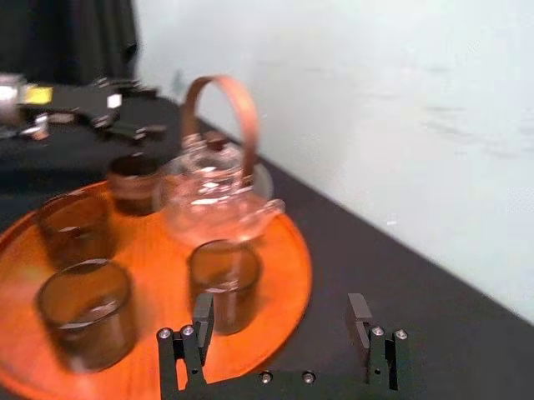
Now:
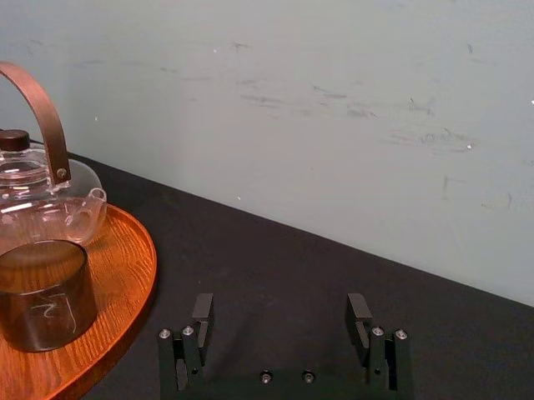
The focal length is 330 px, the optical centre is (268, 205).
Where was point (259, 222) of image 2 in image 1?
[411, 256]
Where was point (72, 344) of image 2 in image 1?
[234, 336]
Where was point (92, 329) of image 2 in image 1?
[250, 328]
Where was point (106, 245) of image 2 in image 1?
[265, 244]
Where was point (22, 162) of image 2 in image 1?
[218, 162]
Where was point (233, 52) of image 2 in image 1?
[429, 75]
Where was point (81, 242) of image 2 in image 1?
[248, 240]
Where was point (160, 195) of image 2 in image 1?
[314, 201]
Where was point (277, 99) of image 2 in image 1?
[470, 133]
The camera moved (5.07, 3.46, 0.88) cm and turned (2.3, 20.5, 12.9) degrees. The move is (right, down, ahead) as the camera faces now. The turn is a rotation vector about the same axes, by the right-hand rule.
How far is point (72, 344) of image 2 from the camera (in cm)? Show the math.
Match in image 1: (234, 336)
Lens distortion: small
Without the rotation = (234, 336) rotated by (-2.3, -20.5, -12.9) degrees = (141, 384)
Parallax in x = 141 - 72 = 69 px
Pixels from centre = 141 - 268 = -127 px
Depth = (focal length * move right - pixels from centre * move ahead) / parallax = (330 * 5.07 - (-127) * 0.88) / 69 = (1673.1 - (-111.76)) / 69 = 1784.86 / 69 = 25.9 cm
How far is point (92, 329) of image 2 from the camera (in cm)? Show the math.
Match in image 1: (250, 328)
Lens distortion: small
Without the rotation = (250, 328) rotated by (-2.3, -20.5, -12.9) degrees = (157, 368)
Parallax in x = 157 - 92 = 65 px
Pixels from centre = 157 - 268 = -111 px
Depth = (focal length * move right - pixels from centre * move ahead) / parallax = (330 * 5.07 - (-111) * 0.88) / 65 = (1673.1 - (-97.68)) / 65 = 1770.78 / 65 = 27.2 cm
